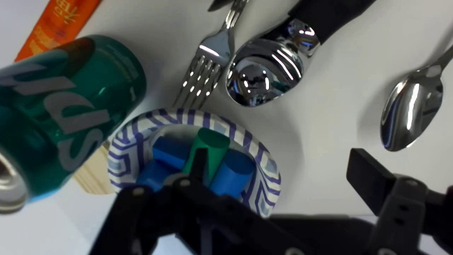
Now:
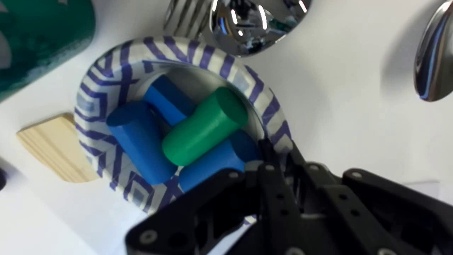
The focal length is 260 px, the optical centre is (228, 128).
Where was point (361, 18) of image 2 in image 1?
[341, 85]
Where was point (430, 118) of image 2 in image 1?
[396, 162]
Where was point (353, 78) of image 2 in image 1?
[335, 127]
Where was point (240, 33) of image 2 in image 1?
[249, 91]
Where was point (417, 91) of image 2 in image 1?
[382, 141]
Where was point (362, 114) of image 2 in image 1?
[342, 155]
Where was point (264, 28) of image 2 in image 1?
[267, 88]
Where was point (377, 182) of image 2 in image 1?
on the gripper
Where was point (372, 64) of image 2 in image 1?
[350, 118]
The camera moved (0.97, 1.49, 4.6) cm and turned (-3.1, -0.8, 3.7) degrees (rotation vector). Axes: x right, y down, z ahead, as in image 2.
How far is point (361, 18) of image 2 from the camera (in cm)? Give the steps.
In image 1: (341, 85)
Lens distortion: small
Without the rotation = (341, 85) rotated by (3.1, 0.8, -3.7) degrees = (343, 63)
Shift in y = 63 - 18 = 45 px
Pixels from centre = 63 - 128 = -65 px
Depth = (focal length × move down - pixels from centre × move ahead) / shift = (260 × 1.49 - (-65) × 4.6) / 45 = (387.4 - (-299)) / 45 = 686.4 / 45 = 15.3 cm
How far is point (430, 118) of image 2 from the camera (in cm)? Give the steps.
In image 1: (396, 162)
Lens distortion: small
Without the rotation = (396, 162) rotated by (3.1, 0.8, -3.7) degrees = (402, 137)
Shift in x = 402 - 430 = -28 px
Pixels from centre = 402 - 228 = 174 px
Depth = (focal length × move right - pixels from centre × move ahead) / shift = (260 × 0.97 - 174 × 4.6) / (-28) = (252.2 - 800.4) / (-28) = -548.2 / (-28) = 19.6 cm
